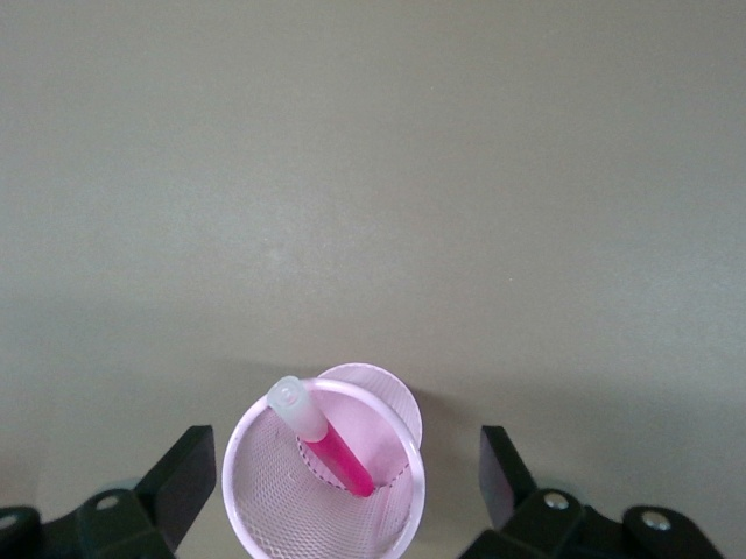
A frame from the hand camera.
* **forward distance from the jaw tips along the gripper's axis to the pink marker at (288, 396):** 0.9 inches
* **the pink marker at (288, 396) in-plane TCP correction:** 1.0 inches to the left; 0.6 inches up
